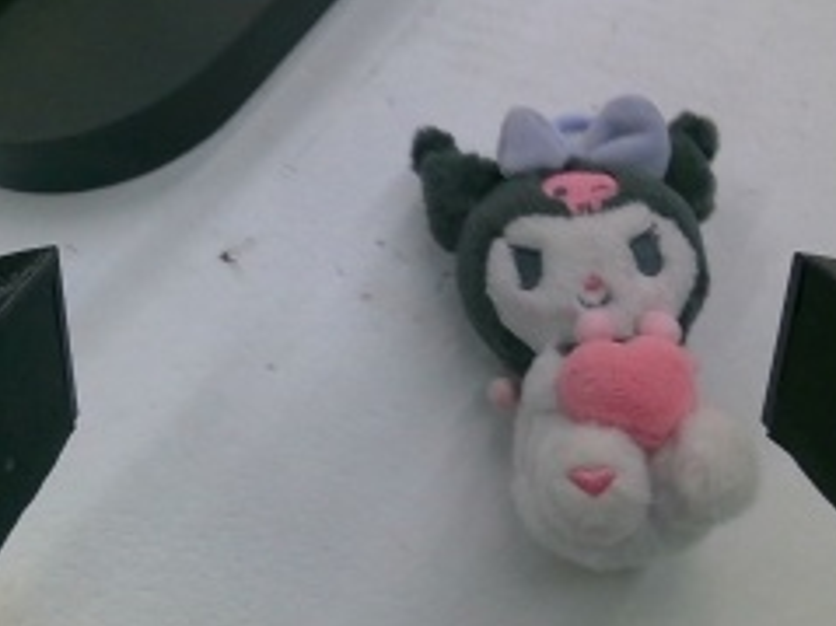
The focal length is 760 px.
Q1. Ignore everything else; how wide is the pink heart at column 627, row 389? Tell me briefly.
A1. roughly 27 millimetres

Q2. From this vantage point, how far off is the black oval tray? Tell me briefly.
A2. Estimated at 332 millimetres.

